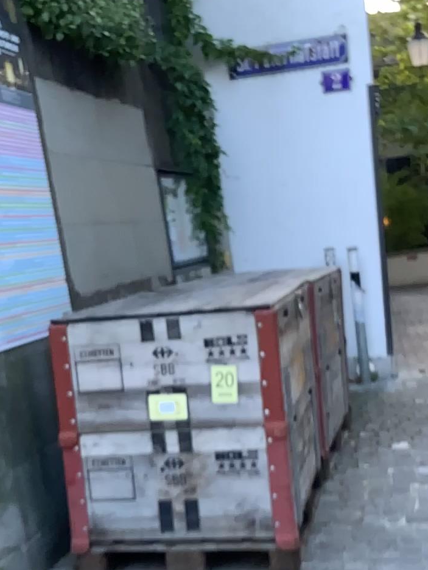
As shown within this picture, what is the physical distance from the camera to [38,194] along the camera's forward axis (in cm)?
403

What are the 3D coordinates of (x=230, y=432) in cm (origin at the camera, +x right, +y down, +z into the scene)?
(6, 51, 333)

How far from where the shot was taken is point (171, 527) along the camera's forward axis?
11.1 feet

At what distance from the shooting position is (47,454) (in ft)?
11.8

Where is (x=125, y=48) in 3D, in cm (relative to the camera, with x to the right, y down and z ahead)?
(-45, -120, 507)

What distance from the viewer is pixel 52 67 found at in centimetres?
468

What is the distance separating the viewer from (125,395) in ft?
11.1

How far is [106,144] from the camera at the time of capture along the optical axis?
4.97 m

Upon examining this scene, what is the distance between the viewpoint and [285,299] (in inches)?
139

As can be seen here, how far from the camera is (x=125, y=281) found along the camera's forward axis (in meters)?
4.90

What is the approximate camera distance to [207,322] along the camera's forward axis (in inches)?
132
